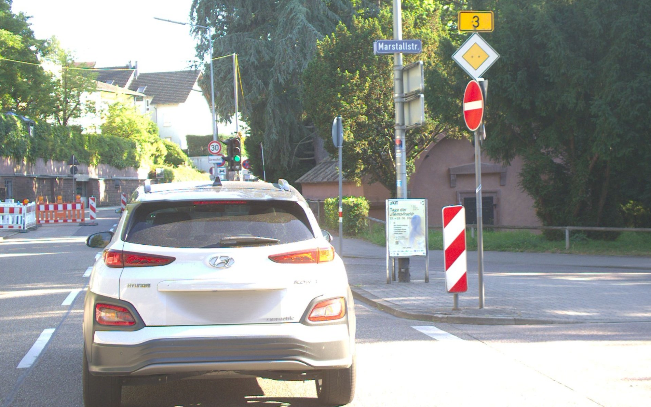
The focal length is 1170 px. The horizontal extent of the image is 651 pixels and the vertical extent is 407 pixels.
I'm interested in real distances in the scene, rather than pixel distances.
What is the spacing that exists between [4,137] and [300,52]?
78.2ft

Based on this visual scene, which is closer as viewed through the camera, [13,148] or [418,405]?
[418,405]

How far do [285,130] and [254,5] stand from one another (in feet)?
36.1

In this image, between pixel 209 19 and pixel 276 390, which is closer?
pixel 276 390

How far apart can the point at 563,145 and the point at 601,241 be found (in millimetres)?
2492

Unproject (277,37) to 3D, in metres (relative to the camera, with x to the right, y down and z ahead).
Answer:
(-2.24, -7.64, 54.32)

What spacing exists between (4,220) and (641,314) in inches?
1459

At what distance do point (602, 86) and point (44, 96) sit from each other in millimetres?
54063

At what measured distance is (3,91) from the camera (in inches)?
2849

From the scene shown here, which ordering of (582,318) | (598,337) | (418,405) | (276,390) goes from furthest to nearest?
(582,318), (598,337), (418,405), (276,390)

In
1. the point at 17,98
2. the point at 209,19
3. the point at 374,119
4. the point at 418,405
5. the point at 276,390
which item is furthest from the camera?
the point at 17,98

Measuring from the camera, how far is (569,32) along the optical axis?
1065 inches

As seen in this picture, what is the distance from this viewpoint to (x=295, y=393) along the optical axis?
739 cm

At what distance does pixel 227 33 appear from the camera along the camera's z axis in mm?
62836

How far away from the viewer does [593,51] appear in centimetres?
2737

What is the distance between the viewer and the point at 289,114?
174ft

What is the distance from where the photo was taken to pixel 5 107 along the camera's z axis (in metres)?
78.0

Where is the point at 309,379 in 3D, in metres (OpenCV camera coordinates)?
(-0.10, 1.04, 7.00)

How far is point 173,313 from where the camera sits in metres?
6.96

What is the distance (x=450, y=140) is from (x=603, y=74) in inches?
552

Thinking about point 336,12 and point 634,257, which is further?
point 336,12

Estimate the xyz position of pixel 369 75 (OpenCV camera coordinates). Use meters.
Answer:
(1.30, -3.78, 34.76)

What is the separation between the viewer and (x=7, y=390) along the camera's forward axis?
8976mm
